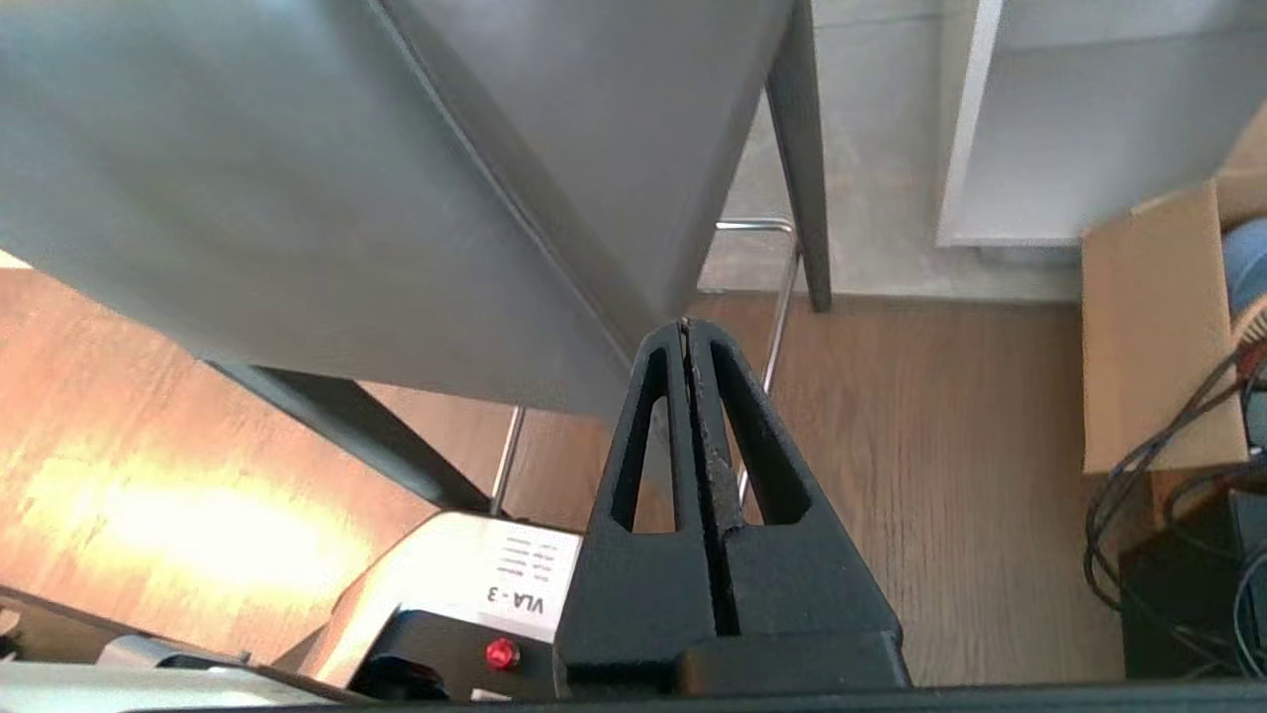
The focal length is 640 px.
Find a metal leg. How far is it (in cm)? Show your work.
Position in the image: (328, 402)
Endpoints: (340, 448), (372, 397)
Span in the image = sqrt((372 - 340)^2 + (448 - 397)^2) = 60 px
True span: about 5.0 cm
Depth = focal length * true span / span in the image = 640 * 5.0 / 60 = 53.3 cm
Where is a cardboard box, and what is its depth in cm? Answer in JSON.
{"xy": [1154, 290], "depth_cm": 63.2}
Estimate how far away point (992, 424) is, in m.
0.799
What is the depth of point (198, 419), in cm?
123.2
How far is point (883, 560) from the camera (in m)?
0.770
